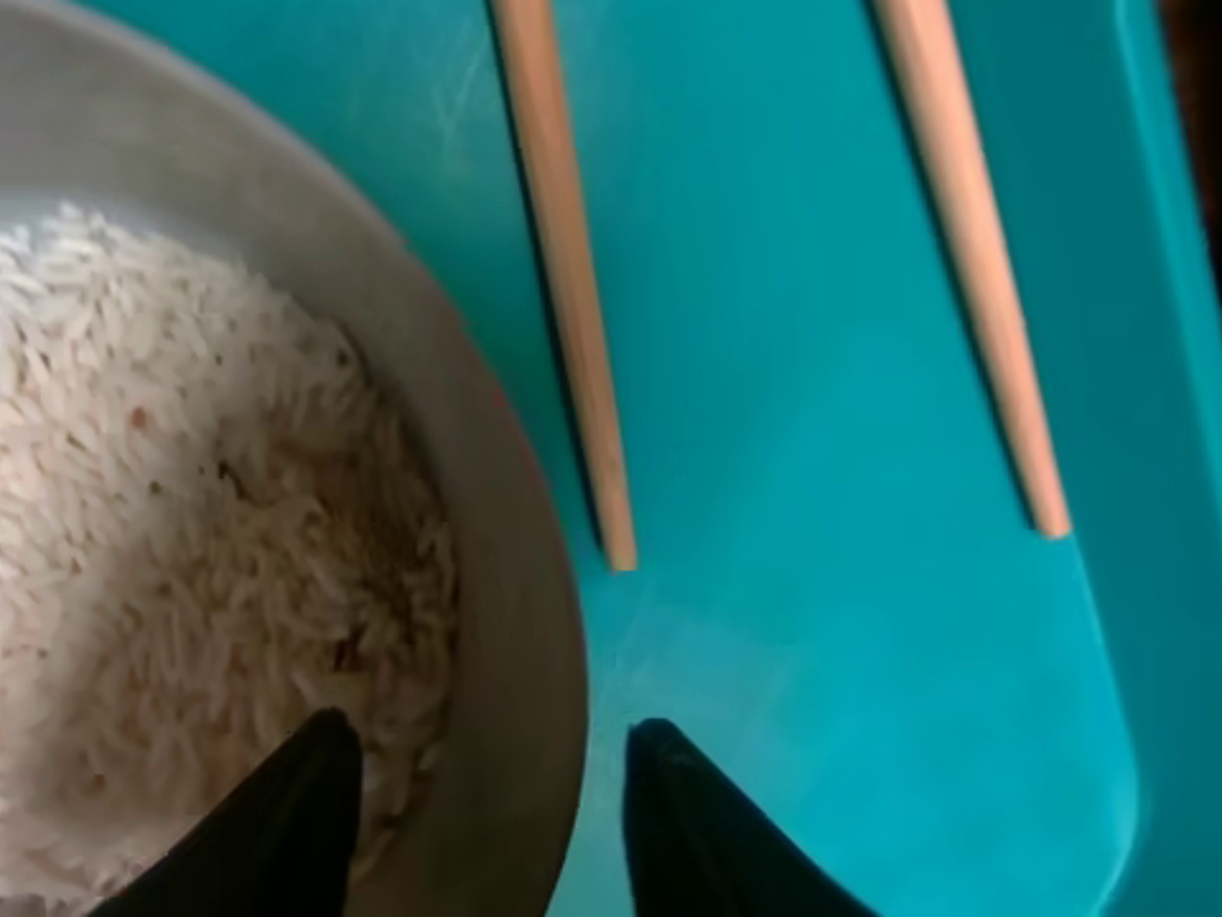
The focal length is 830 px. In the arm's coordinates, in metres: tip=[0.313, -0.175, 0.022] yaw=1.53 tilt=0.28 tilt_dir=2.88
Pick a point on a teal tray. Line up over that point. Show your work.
Teal tray: pixel (994, 704)
Spot straight below the gripper: (488, 740)
Gap right in the picture ≈ 0.081 m
Gap up in the picture ≈ -0.010 m, ignoring height (the point only appears above the landing spot because of the viewpoint)
Picture right, in the arm's axes = (cos(yaw), sin(yaw)) = (cos(1.53), sin(1.53)) = (0.041, 0.999)
Picture up, in the arm's axes = (-sin(yaw), cos(yaw)) = (-0.999, 0.041)
Move = gap right × picture right + gap up × picture up = 0.081 × (0.041, 0.999) + (-0.010) × (-0.999, 0.041) = (0.013, 0.081) m
Target = tip + move = (0.313, -0.175) + (0.013, 0.081) = (0.326, -0.094) m
Distance to move = √(0.013² + 0.081²) = 0.082 m
Already lined up (within 0.02 m)? 0.082 ≥ 0.02, so no
